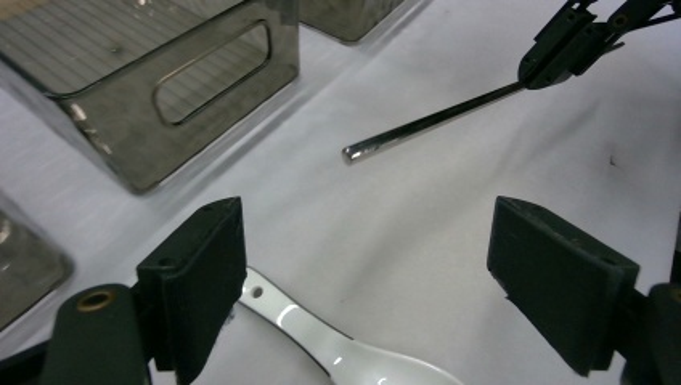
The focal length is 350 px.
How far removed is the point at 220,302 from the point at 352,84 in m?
0.221

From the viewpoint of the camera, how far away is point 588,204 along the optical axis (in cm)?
22.2

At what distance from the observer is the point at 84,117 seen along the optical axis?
150mm

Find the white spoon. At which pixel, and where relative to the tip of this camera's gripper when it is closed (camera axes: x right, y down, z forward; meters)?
(338, 350), offset (-0.011, 0.067, 0.047)

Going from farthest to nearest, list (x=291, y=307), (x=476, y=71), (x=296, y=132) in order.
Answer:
1. (x=476, y=71)
2. (x=296, y=132)
3. (x=291, y=307)

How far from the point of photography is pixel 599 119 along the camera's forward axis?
26.7 cm

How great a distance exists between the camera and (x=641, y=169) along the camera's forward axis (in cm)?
24.2

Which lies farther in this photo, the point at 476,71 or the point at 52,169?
the point at 476,71

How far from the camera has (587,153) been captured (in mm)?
247

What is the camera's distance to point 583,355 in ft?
0.229

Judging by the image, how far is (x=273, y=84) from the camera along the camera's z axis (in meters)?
0.246

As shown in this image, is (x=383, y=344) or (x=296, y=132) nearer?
(x=383, y=344)

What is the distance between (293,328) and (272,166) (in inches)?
4.05

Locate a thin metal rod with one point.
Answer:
(431, 122)

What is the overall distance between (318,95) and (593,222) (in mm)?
201

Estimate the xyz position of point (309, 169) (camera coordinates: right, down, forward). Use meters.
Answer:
(-0.019, -0.015, 0.223)

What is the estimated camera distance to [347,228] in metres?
0.201

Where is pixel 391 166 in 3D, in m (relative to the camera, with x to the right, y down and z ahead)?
(0.034, -0.017, 0.229)

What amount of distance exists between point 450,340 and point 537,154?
0.149 metres
